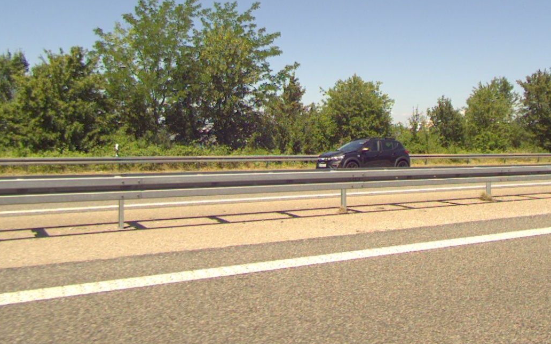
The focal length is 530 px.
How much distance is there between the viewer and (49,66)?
1085 inches

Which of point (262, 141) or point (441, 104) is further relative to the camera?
point (441, 104)

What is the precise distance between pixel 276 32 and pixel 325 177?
85.8 feet

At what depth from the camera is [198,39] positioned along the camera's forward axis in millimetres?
33661

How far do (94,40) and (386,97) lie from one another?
21335 millimetres

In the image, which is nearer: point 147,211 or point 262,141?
point 147,211

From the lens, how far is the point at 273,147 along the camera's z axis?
3338cm

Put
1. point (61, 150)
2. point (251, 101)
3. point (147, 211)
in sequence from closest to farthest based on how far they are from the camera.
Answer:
point (147, 211) → point (61, 150) → point (251, 101)

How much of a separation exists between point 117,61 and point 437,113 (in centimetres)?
2630

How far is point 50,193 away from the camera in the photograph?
6954mm

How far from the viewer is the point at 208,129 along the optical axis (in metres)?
32.5

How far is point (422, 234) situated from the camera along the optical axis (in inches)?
288

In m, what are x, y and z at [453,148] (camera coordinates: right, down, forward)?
(13.10, -1.69, 38.39)

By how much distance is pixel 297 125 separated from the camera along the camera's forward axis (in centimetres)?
3398

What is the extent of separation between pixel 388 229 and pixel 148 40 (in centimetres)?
2416

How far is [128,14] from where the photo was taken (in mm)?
28815

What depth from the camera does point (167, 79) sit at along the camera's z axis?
104 ft

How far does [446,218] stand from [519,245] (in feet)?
5.97

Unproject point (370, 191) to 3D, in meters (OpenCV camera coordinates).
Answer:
(2.29, 0.43, 12.71)

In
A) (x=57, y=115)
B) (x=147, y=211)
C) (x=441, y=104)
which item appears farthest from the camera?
(x=441, y=104)

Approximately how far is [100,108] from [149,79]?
3.18m

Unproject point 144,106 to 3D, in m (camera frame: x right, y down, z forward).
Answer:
(-7.67, -3.73, 30.92)

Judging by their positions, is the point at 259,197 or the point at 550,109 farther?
the point at 550,109
